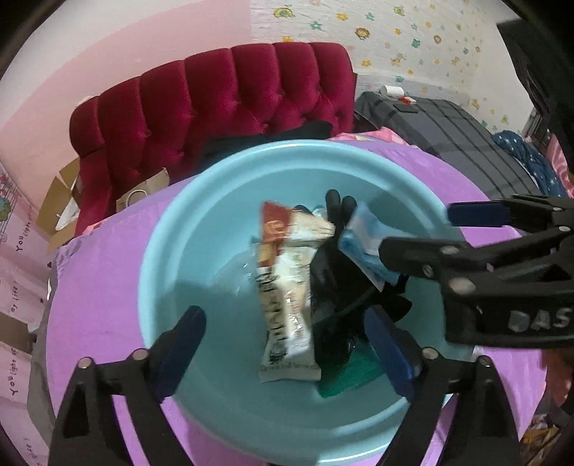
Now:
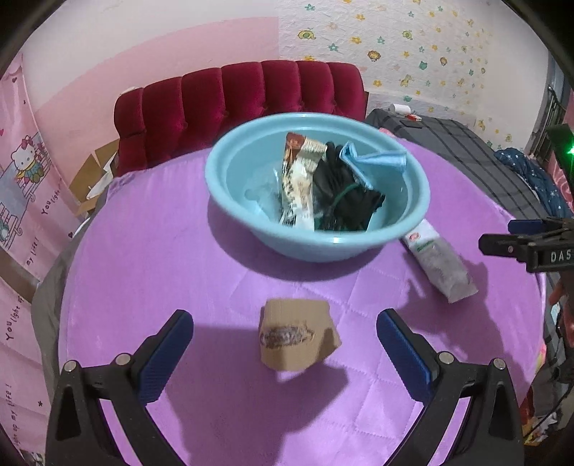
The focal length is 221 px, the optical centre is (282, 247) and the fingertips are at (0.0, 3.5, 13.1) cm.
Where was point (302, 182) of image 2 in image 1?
[294, 292]
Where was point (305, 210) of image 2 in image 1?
[299, 339]
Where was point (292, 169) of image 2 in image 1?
[276, 272]
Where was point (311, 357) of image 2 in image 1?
out of view
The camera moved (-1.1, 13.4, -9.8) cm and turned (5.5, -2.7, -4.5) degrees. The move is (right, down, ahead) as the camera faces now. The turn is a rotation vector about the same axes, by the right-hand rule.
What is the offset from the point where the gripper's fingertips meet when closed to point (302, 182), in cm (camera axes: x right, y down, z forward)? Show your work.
Same point in image 1: (294, 292)
Lens distortion: small
Without the rotation = (294, 292) rotated by (-5.5, 2.7, 4.5) degrees = (300, 316)
Shift in y = 316 - 182 = 134 px
Pixels from centre = 316 - 247 = 69 px
Depth = (focal length * move down - pixels from centre * move ahead) / shift = (221 * 13.4 - 69 * (-9.8)) / 134 = (2961.4 - (-676.2)) / 134 = 3637.6 / 134 = 27.1 cm
Right of the camera ≈ 2.6 cm
Down from the camera ≈ -8.3 cm
From the fingertips = (right, down, depth) - fingertips = (2.6, -8.3, 27.1) - (0.0, 3.5, 13.1) = (2.6, -11.8, 14.0) cm
Would the fingertips close on that exact spot? no
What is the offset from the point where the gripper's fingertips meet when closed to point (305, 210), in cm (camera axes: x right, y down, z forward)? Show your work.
Same point in image 1: (299, 339)
Lens distortion: small
Without the rotation = (299, 339) rotated by (-5.5, 2.7, 4.5) degrees = (302, 367)
Shift in y = 367 - 210 = 157 px
Pixels from centre = 367 - 247 = 120 px
Depth = (focal length * move down - pixels from centre * move ahead) / shift = (221 * 13.4 - 120 * (-9.8)) / 157 = (2961.4 - (-1176)) / 157 = 4137.4 / 157 = 26.4 cm
Right of the camera = (x - centre x) * depth / focal length = (305 - 282) * 26.4 / 221 = 2.7 cm
Down from the camera = (y - centre y) * depth / focal length = (210 - 247) * 26.4 / 221 = -4.4 cm
From the fingertips = (right, down, depth) - fingertips = (2.7, -4.4, 26.4) - (0.0, 3.5, 13.1) = (2.7, -7.9, 13.3) cm
Would the fingertips close on that exact spot? no
